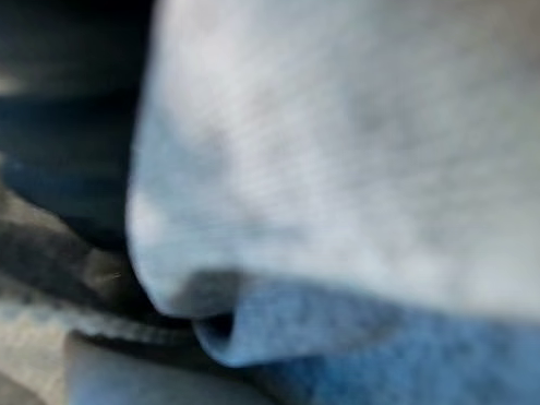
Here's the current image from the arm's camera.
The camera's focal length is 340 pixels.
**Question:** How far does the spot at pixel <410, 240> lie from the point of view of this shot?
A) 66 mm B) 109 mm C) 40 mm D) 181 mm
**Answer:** C)

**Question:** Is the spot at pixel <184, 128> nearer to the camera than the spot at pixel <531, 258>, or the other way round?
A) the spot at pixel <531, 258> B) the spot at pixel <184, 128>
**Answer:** A)

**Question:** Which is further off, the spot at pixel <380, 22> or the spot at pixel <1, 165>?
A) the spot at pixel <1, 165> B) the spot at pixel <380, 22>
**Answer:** A)

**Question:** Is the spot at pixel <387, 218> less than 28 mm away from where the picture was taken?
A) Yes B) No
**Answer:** B)

